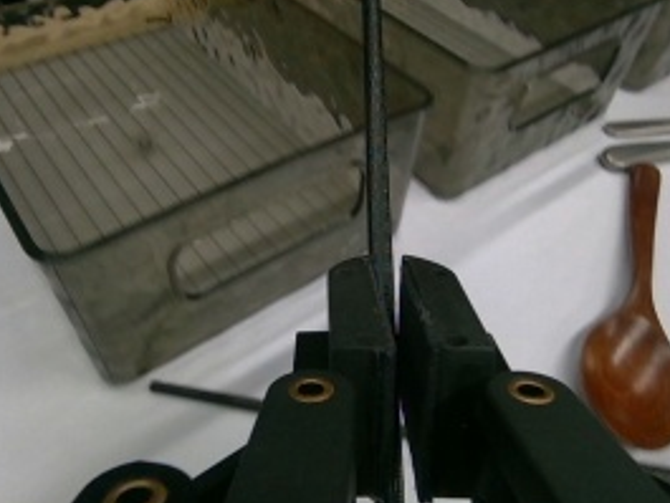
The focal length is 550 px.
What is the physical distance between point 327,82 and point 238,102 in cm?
8.2

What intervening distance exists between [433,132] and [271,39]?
3.99 inches

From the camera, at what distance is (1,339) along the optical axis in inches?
8.77

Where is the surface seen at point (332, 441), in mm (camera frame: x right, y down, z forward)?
(0, 22, 62)

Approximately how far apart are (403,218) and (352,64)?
0.263 feet

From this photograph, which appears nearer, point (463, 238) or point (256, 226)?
point (256, 226)

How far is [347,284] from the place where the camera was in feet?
0.315

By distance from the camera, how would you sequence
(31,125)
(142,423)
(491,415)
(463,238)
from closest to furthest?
(491,415)
(142,423)
(463,238)
(31,125)

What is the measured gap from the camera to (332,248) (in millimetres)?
241

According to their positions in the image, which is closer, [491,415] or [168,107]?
[491,415]

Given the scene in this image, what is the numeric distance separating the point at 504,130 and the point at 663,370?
132 millimetres

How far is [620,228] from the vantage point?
0.285m

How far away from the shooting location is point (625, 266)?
10.55 inches

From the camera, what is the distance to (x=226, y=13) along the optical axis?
322 millimetres

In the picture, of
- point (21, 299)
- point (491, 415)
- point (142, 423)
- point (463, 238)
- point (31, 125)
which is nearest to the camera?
point (491, 415)

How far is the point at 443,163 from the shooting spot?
0.900 ft

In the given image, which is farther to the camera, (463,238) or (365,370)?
(463,238)

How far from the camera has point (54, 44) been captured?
35.7 cm

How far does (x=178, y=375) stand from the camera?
0.218 m

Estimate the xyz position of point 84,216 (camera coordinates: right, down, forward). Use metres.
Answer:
(-0.122, -0.017, 0.268)

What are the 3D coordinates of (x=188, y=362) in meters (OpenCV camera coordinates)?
(-0.059, 0.045, 0.222)

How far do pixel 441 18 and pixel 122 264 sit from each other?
34.0cm

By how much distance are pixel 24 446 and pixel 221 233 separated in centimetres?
10.5
